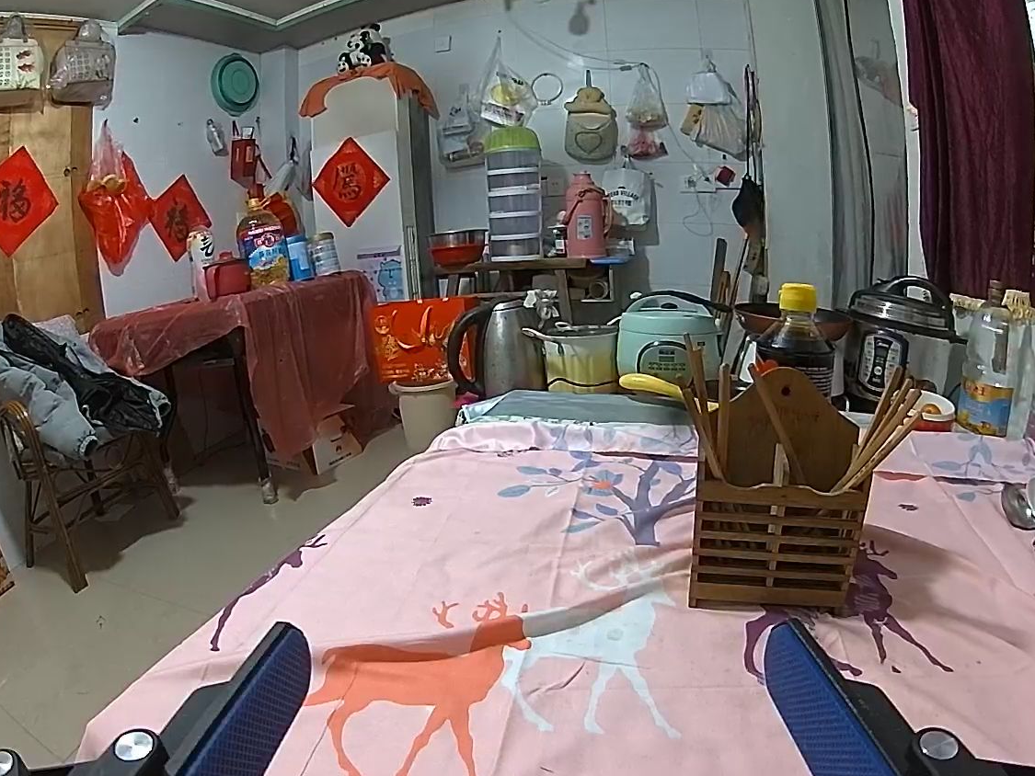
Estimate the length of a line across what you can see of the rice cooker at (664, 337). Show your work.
Physical size ≈ 20.7 cm
Endpoints: (618, 337), (719, 337)
Apparent size = 719 - 618 = 101 px
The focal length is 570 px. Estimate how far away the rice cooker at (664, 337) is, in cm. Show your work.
Distance from the camera = focal length · physical size / apparent size = 570 · 20.7 / 101 = 116.8 cm
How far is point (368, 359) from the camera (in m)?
2.277
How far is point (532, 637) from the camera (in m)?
0.443
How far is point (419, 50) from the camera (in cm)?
231.5
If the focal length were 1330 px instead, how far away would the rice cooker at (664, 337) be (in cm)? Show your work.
Distance from the camera = focal length · physical size / apparent size = 1330 · 20.7 / 101 = 272.6 cm
